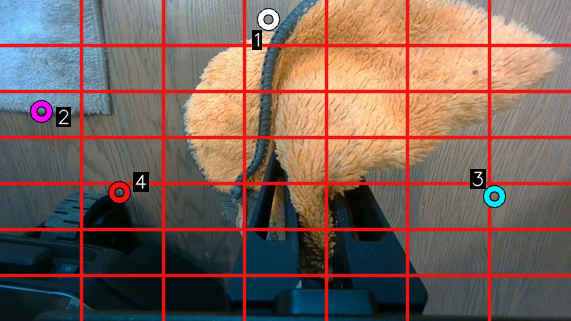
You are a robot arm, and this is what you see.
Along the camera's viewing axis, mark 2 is 45.5 centimetres out.
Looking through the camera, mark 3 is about 49.7 centimetres away.
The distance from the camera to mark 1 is 41.9 centimetres.
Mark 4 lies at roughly 52.1 centimetres from the camera.
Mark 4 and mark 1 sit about 39.8 centimetres from each other.
